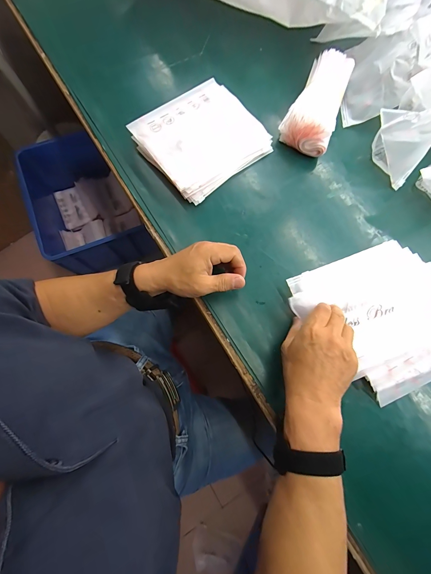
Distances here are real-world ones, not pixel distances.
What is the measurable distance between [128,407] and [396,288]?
1.413ft

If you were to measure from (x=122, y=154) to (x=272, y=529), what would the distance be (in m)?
0.57

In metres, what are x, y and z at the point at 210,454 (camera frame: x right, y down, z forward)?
(-0.010, 0.343, 0.537)

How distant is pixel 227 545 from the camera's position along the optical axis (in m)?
0.90

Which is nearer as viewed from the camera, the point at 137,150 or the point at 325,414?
the point at 325,414

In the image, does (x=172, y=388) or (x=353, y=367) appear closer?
(x=353, y=367)

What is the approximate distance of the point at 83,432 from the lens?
22.4cm

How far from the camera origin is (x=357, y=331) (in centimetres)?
40.2

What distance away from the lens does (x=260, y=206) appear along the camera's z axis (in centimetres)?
45.8

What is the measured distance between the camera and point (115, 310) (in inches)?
15.40

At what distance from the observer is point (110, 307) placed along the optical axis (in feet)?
1.26

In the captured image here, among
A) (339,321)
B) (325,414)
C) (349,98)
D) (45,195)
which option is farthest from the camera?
(45,195)

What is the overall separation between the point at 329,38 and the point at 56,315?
725mm

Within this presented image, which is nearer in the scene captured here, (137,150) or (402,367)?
(402,367)

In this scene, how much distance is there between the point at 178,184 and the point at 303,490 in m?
0.43

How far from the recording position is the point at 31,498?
0.16 metres

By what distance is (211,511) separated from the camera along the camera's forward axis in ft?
3.33

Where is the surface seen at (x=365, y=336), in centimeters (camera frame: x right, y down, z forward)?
(22.7, 7.5, 39.7)

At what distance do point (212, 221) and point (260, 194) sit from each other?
3.99 inches

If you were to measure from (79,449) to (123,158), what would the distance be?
0.45 meters

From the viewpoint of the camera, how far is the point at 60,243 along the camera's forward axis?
1.16 m

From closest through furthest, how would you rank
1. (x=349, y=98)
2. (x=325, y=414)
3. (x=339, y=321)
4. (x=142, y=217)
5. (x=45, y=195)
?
1. (x=325, y=414)
2. (x=339, y=321)
3. (x=142, y=217)
4. (x=349, y=98)
5. (x=45, y=195)

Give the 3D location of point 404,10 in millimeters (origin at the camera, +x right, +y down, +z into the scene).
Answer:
(319, -466, 447)
